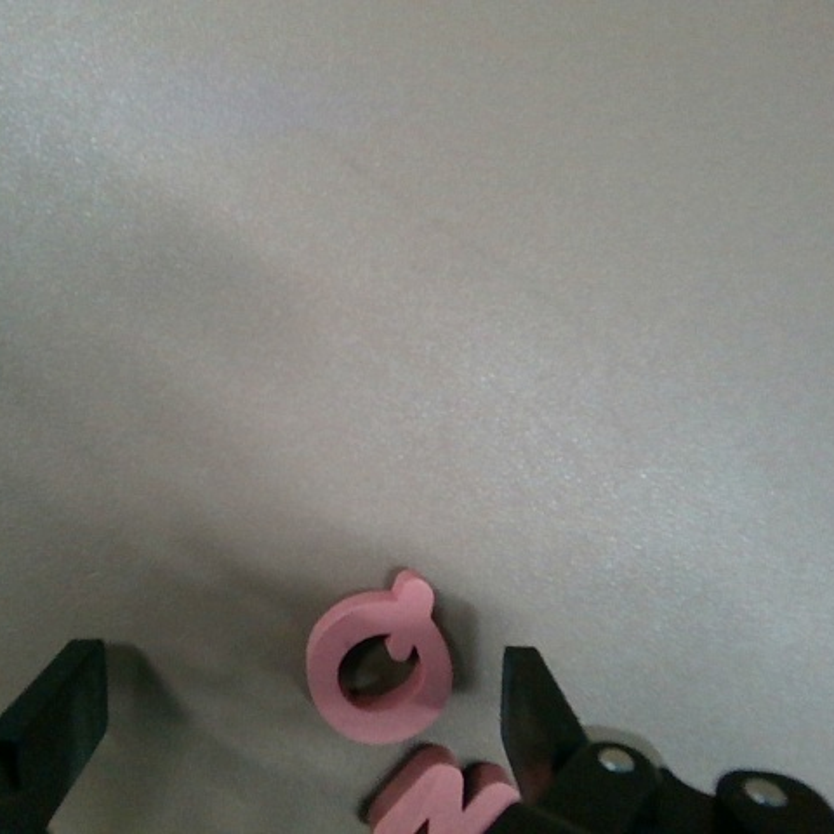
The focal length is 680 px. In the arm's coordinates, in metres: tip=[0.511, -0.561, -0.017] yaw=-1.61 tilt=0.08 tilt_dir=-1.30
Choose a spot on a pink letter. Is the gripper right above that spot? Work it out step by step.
Pink letter: pixel (395, 615)
Spot straight below the gripper: (305, 679)
Error right in the picture ≈ 0.019 m
Error up in the picture ≈ 0.022 m
Picture right, in the arm's axes = (cos(yaw), sin(yaw)) = (cos(-1.61), sin(-1.61)) = (-0.039, -0.999)
Picture up, in the arm's axes = (-sin(yaw), cos(yaw)) = (0.999, -0.039)
Move = error right × picture right + error up × picture up = 0.019 × (-0.039, -0.999) + 0.022 × (0.999, -0.039) = (0.021, -0.020) m
Goal = tip + move = (0.511, -0.561) + (0.021, -0.020) = (0.532, -0.581) m
Length of the move = √(0.021² + (-0.020)²) = 0.029 m
Lined up (within 0.02 m)? 0.029 ≥ 0.02, so no
